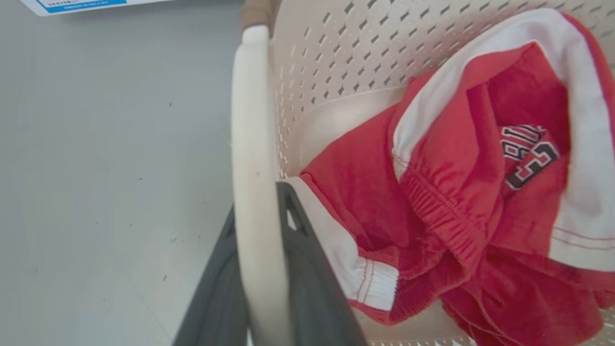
1. checking depth order, the surface at (573, 61) or the surface at (125, 154) nearer the camera?
the surface at (573, 61)
2. How much distance separates the camera from the surface at (564, 10)? A rough figure will do. Don't use digits.
one hundred eighty-five millimetres
3. how far apart the surface at (563, 178) and the surface at (418, 303)
A rough figure will do. Don't use digits.
one hundred eight millimetres
4. Determine the distance from the surface at (564, 10) to the surface at (334, 52). A rough figure will do. Don't use digits.
one hundred forty-three millimetres
5. What's the distance to the surface at (334, 52) from the camera position? A rough figure will do. Don't use digits.
one hundred seventy-nine millimetres
6. Find the distance between the surface at (589, 5) and the camera. A rough figure will do. Don't use digits.
one hundred eighty-three millimetres
